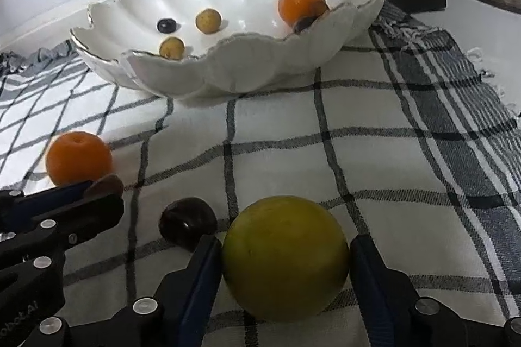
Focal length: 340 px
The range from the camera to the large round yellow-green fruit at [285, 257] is 4 inches.
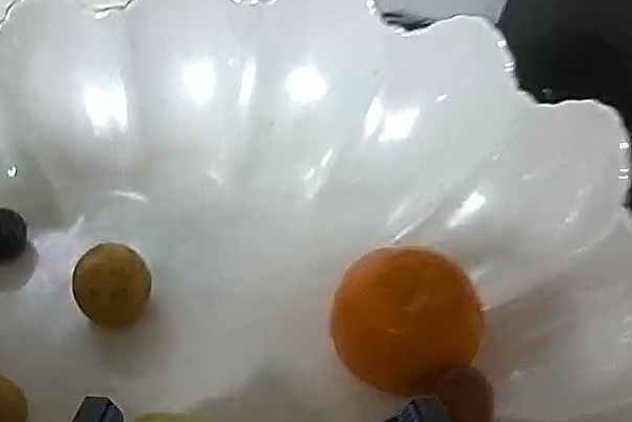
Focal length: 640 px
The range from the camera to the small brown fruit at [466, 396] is 6 inches.
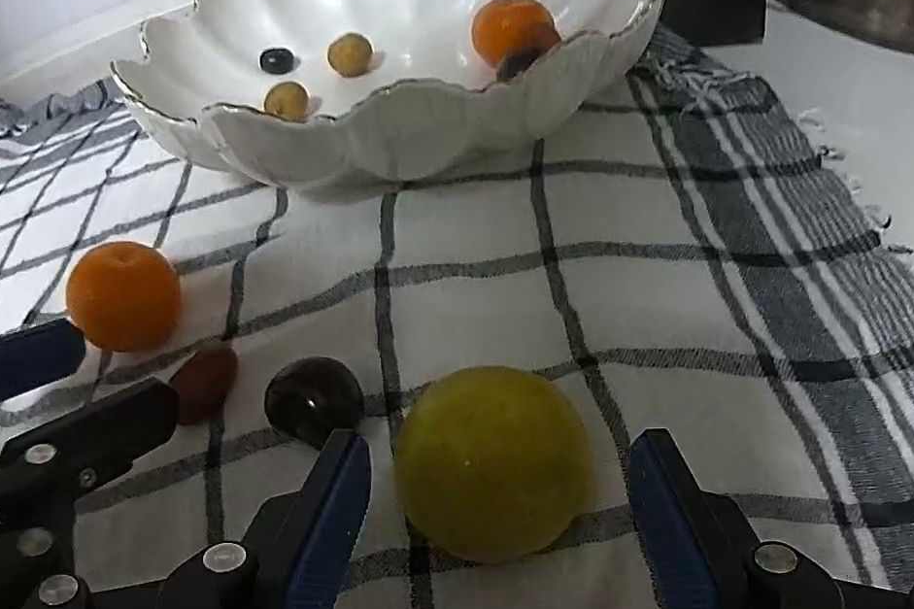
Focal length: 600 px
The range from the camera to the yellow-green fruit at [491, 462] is 5 inches.
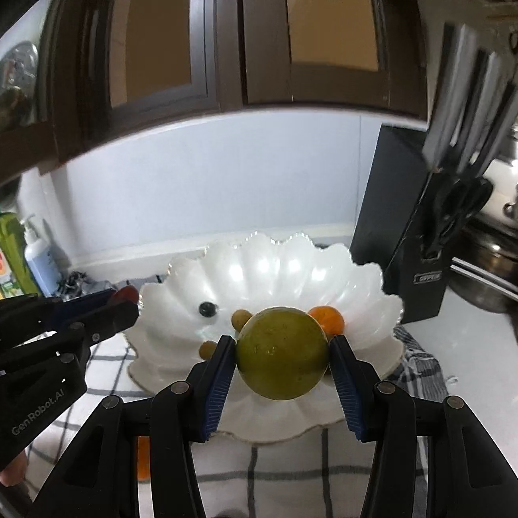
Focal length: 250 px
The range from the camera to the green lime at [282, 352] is 4 inches.
